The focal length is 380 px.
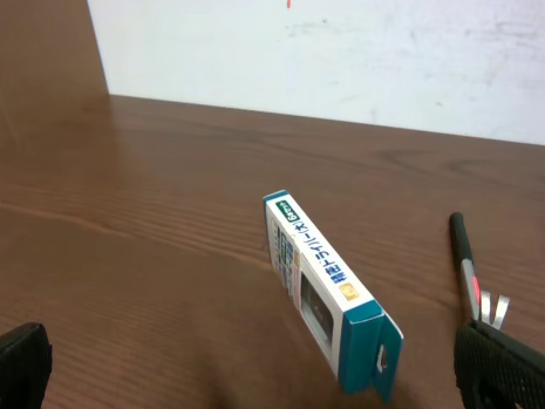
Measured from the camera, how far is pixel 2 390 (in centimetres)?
7.1

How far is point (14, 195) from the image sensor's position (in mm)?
442

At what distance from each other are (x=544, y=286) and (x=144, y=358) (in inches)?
13.07

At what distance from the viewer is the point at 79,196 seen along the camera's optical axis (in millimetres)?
440

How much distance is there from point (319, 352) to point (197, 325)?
0.095 meters

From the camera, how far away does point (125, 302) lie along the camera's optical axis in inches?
12.29

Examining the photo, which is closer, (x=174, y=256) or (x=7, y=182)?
(x=174, y=256)

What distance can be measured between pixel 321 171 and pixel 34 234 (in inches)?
13.03

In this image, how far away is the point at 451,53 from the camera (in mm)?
516

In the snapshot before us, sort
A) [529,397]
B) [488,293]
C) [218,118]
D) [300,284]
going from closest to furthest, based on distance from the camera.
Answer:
[529,397] < [300,284] < [488,293] < [218,118]

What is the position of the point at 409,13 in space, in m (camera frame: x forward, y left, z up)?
(0.504, -0.181, 0.253)

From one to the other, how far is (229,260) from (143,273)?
3.04 inches

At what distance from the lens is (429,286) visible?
1.075 ft

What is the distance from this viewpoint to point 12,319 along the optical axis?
11.70 inches

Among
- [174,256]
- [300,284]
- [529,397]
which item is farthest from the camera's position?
[174,256]

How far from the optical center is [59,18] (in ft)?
1.942

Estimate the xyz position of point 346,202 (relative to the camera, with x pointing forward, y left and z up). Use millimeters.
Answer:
(431, -83, 3)

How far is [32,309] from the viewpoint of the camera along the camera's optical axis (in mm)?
305

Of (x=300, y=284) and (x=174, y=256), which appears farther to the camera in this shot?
(x=174, y=256)

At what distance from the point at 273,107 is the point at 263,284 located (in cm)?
38.7

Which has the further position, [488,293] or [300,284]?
[488,293]

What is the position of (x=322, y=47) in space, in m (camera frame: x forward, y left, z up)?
(0.563, -0.074, 0.232)

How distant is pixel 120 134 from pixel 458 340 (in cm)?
58.1
